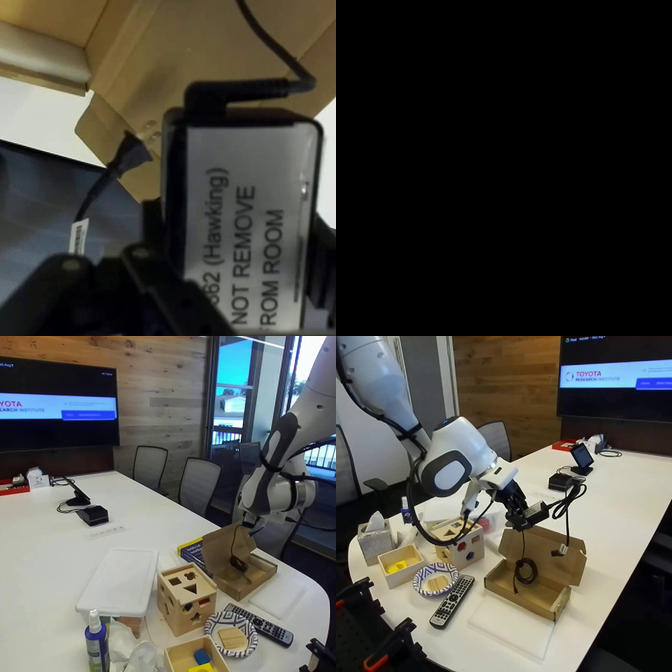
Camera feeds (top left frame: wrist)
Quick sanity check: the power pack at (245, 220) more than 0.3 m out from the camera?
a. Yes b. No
b
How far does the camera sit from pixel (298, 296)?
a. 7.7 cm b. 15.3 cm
b
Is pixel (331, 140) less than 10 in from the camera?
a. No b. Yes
a
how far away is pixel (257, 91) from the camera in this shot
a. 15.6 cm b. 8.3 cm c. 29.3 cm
a
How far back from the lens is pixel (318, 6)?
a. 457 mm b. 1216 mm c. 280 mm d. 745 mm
c
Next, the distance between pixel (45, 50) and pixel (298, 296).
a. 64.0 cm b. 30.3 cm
b
